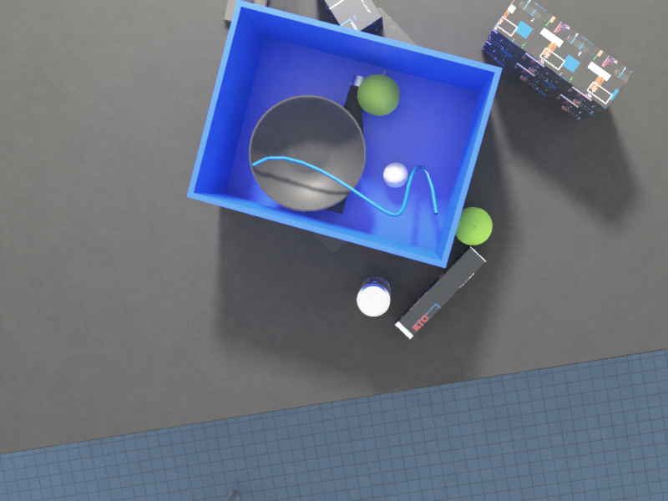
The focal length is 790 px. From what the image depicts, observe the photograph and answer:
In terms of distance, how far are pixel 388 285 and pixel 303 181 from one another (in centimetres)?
23.0

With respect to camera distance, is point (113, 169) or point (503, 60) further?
point (113, 169)

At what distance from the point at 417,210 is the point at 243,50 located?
400mm

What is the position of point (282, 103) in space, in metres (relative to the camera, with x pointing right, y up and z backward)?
(-0.081, 0.231, -1.250)

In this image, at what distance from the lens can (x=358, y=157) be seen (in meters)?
1.29

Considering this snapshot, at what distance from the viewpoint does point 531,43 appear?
117.8 cm

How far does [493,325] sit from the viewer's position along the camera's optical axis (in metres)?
1.38

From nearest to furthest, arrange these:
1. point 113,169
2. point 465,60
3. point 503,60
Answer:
1. point 465,60
2. point 503,60
3. point 113,169

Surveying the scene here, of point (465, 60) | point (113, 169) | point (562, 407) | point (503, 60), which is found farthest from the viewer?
point (562, 407)

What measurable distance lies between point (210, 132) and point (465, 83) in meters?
0.43

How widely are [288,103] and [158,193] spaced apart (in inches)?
12.48

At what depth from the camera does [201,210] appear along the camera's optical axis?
1.41 metres

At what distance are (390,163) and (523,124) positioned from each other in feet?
0.77

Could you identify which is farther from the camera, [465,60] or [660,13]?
[660,13]

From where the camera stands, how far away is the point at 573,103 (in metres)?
1.27

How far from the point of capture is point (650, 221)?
1350mm

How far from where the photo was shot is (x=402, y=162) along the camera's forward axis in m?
1.38

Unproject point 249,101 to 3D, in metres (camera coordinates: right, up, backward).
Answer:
(-0.149, 0.262, -1.390)

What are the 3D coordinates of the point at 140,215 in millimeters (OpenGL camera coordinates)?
(-347, 64, -1421)

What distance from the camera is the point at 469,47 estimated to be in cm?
135.6

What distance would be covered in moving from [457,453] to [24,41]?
4.604ft

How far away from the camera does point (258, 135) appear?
1.27 m
